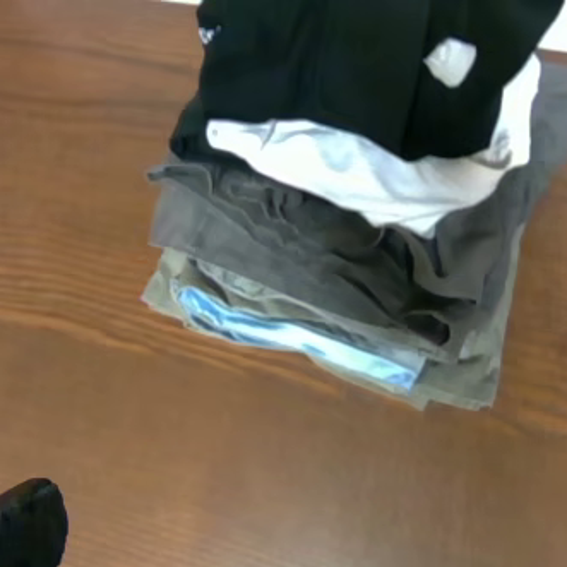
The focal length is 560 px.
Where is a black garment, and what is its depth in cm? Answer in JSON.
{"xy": [316, 60], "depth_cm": 34.4}
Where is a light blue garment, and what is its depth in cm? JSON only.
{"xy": [250, 331], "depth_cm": 40.2}
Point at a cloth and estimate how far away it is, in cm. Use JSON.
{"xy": [322, 160], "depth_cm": 36.6}
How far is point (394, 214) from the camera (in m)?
0.366
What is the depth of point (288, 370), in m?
0.438
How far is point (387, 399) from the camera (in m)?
0.425
